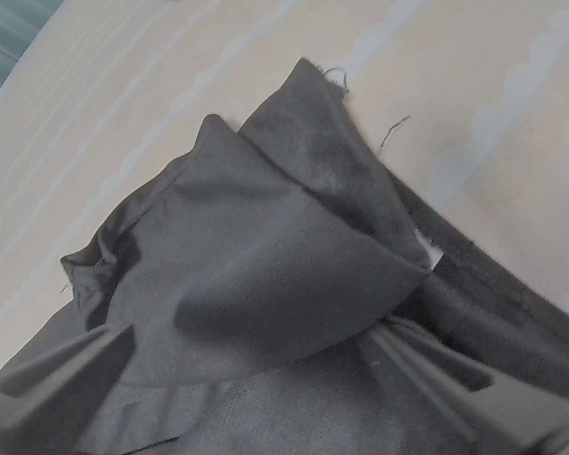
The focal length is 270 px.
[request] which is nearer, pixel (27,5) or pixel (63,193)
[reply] pixel (63,193)
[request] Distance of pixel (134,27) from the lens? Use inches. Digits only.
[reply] 9.4
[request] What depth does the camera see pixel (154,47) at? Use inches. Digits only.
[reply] 8.2
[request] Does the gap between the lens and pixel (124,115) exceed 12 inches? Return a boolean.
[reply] False
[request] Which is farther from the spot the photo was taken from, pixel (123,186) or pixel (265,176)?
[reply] pixel (123,186)
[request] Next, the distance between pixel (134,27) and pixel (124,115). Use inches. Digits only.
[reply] 5.8
